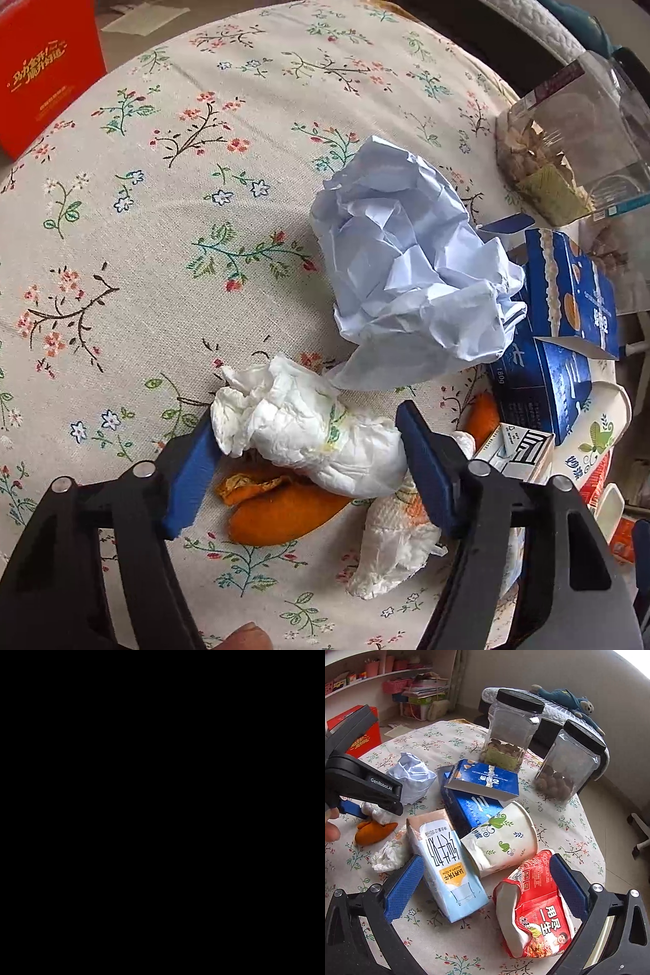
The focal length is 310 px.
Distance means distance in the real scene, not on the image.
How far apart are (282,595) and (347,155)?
23.2cm

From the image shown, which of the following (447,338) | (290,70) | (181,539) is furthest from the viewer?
(290,70)

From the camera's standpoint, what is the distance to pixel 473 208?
16.7 centimetres

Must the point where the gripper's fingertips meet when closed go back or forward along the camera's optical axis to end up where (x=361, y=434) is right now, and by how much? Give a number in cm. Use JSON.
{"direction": "back", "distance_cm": 3.3}

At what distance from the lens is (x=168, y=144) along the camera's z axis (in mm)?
119

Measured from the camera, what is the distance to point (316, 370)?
129 millimetres

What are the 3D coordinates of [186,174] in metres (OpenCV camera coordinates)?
(-0.064, -0.071, 0.120)

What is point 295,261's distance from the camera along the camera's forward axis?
132mm

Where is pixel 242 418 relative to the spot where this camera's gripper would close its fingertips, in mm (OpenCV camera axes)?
(-20, -8, -38)

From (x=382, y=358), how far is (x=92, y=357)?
0.369 feet

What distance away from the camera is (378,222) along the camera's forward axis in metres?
0.10

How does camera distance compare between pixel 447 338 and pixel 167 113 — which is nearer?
pixel 447 338

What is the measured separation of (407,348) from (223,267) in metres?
0.08

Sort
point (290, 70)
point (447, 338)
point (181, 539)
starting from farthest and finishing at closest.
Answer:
point (290, 70) → point (181, 539) → point (447, 338)

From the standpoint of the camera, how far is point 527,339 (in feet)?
0.42

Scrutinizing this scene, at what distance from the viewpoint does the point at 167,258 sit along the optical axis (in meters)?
0.12

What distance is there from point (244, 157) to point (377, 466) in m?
0.14

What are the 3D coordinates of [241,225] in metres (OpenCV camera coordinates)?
(-0.036, -0.044, 0.126)

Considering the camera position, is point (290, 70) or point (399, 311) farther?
point (290, 70)

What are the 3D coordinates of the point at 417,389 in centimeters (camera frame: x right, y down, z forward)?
(4.5, 3.1, 14.4)

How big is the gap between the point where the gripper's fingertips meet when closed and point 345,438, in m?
0.04

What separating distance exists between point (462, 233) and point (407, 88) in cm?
15.2

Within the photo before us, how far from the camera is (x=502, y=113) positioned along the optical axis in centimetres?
19.3

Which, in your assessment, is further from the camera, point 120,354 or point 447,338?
point 120,354

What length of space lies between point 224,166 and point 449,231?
10.4 cm

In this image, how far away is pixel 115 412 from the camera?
101 millimetres

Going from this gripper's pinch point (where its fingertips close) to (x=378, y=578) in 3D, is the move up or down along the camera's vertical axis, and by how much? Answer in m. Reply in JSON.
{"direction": "down", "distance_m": 0.074}
